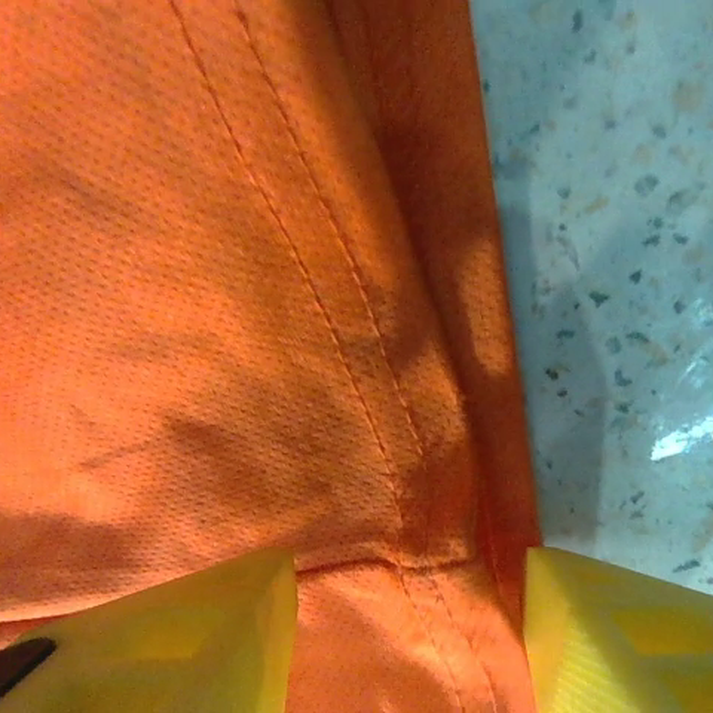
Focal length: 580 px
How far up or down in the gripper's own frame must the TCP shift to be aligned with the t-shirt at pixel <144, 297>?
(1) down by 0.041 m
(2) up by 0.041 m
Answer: 2
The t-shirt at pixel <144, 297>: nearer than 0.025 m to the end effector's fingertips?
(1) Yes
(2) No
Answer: 2
